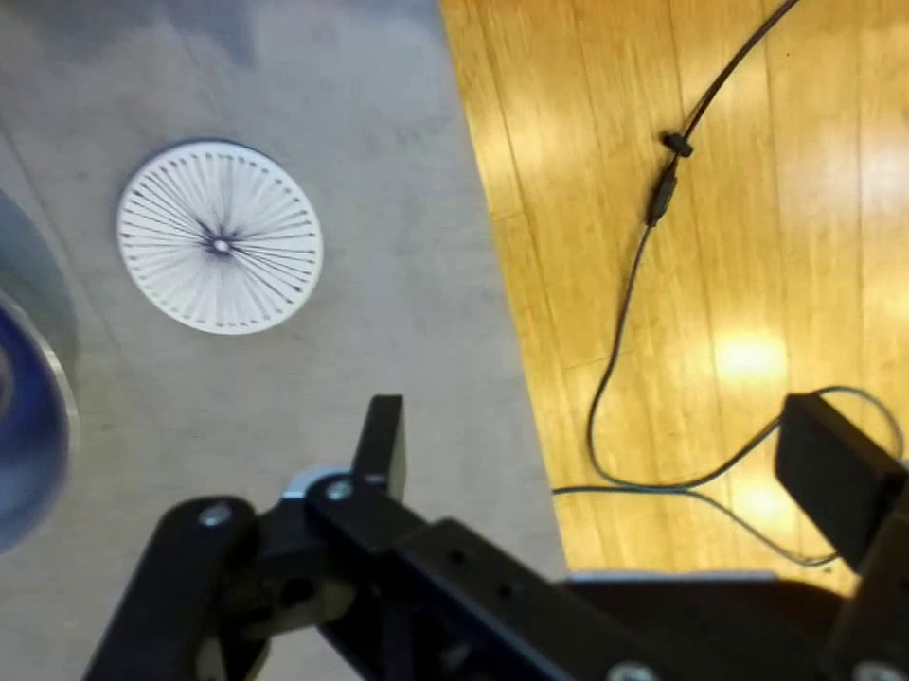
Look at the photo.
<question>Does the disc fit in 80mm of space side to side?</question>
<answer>No.</answer>
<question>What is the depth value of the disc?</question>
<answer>~363mm.</answer>
